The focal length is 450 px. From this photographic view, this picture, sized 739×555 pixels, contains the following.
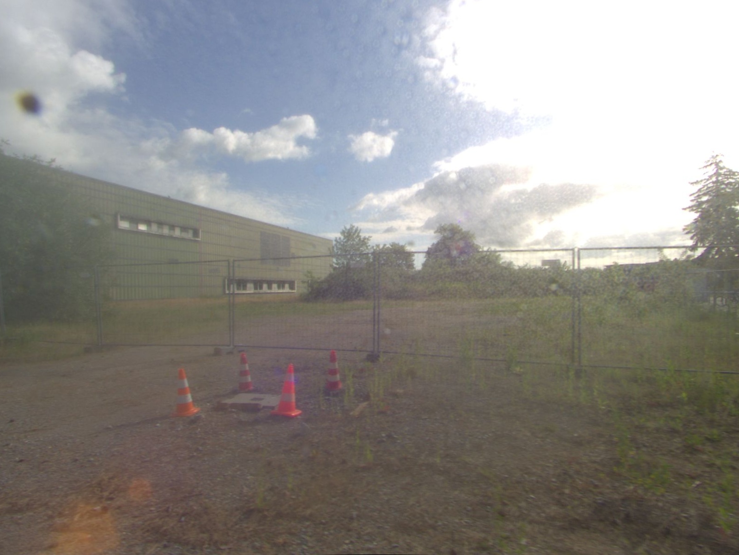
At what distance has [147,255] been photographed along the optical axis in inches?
1675

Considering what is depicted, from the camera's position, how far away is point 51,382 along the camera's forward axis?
23.6ft

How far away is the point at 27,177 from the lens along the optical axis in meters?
17.6

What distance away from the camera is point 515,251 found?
771cm

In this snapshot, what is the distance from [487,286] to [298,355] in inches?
2039

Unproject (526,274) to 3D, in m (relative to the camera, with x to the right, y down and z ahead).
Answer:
(21.61, -0.44, 62.11)

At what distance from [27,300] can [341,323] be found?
11804mm

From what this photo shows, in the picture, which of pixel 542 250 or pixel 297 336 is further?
pixel 297 336

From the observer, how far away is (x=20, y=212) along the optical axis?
55.4 ft

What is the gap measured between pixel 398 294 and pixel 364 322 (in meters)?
31.1

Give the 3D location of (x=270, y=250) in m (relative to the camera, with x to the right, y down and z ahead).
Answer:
(-13.95, -3.59, 64.03)

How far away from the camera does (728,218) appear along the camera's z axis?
229ft

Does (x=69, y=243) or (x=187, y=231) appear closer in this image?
(x=69, y=243)

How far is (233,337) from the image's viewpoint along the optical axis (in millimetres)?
12843

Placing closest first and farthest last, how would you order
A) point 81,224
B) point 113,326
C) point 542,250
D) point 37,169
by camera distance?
point 542,250 < point 113,326 < point 37,169 < point 81,224

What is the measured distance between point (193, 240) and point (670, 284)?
42.9 m

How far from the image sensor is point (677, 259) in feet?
86.8

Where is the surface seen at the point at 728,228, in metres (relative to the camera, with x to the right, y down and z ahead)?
(54.30, -7.14, 68.32)

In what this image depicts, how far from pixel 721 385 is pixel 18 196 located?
2007cm

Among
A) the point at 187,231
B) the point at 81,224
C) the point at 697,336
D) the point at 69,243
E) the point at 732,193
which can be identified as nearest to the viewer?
the point at 697,336

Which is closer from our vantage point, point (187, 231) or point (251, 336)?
point (251, 336)

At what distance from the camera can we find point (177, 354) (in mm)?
9900

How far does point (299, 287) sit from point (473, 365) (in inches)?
2583
